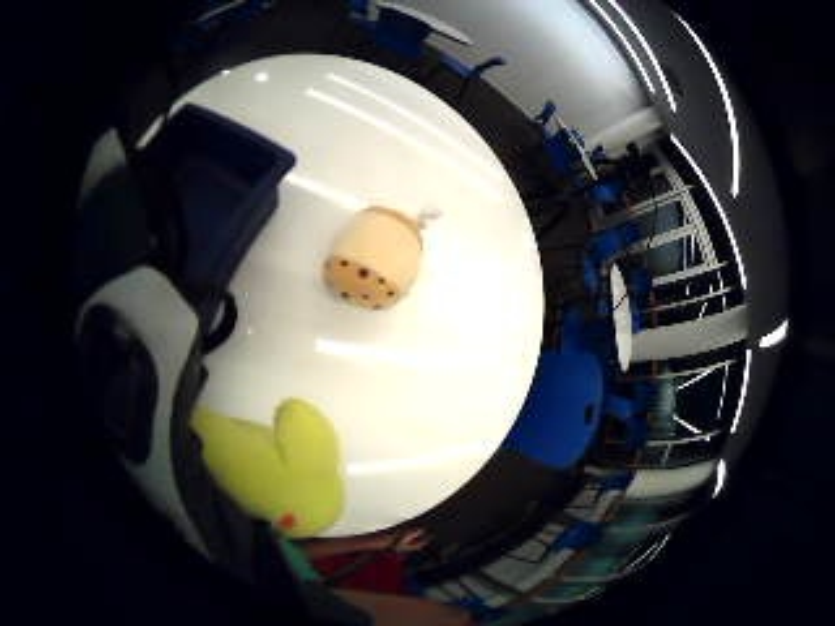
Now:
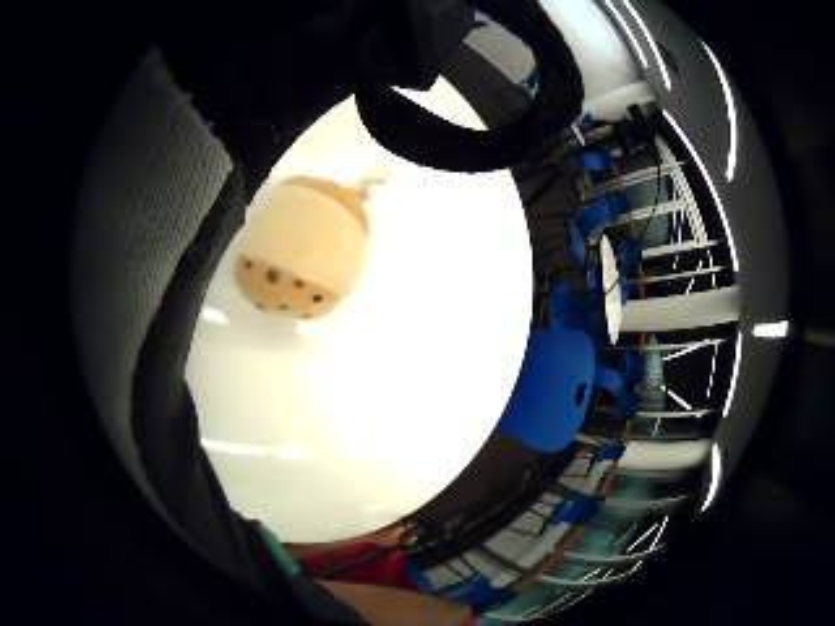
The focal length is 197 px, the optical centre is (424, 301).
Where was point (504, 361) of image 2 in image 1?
[517, 371]
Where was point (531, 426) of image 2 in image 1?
[539, 443]
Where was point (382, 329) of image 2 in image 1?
[420, 330]
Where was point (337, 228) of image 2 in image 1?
[406, 246]
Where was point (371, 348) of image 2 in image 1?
[411, 343]
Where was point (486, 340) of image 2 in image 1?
[501, 350]
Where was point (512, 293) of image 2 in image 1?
[524, 312]
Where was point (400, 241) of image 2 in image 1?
[437, 262]
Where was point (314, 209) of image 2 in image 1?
[392, 231]
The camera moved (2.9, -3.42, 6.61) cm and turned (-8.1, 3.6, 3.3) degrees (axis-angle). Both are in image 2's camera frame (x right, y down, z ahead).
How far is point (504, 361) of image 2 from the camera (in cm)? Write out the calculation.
Same point in image 1: (517, 371)
Lens distortion: too large to triangulate
Depth by eye ≈ 38.2 cm
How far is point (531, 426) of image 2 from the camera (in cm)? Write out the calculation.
Same point in image 1: (539, 443)
Lens distortion: too large to triangulate
Depth by eye ≈ 53.2 cm
